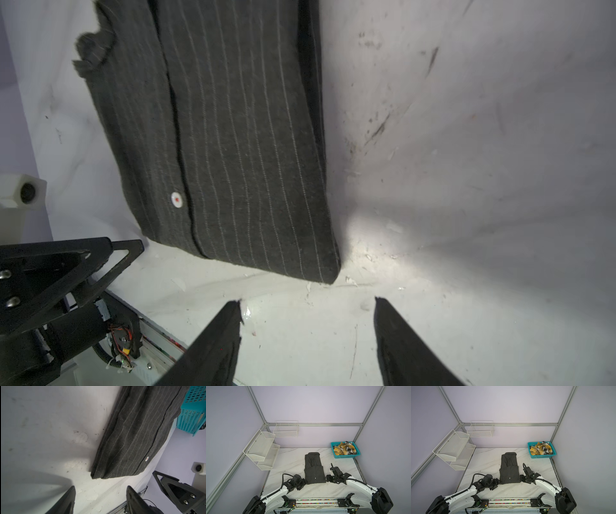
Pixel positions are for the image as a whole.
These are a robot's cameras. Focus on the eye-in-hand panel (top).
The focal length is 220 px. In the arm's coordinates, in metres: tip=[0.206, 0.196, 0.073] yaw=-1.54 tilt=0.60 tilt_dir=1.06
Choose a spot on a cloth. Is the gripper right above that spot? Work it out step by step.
Cloth: pixel (227, 134)
Spot straight below the gripper: (341, 263)
Error right in the picture: about -0.063 m
Error up in the picture: about 0.073 m
Picture right, in the arm's axes = (cos(yaw), sin(yaw)) = (cos(-1.54), sin(-1.54)) = (0.031, -1.000)
Picture up, in the arm's axes = (-sin(yaw), cos(yaw)) = (1.000, 0.031)
Move = error right * picture right + error up * picture up = -0.063 * (0.031, -1.000) + 0.073 * (1.000, 0.031) = (0.071, 0.065) m
Goal = tip + move = (0.206, 0.196) + (0.071, 0.065) = (0.277, 0.261) m
Length of the move = sqrt(0.071^2 + 0.065^2) = 0.096 m
Lined up (within 0.02 m)? 0.096 >= 0.02, so no
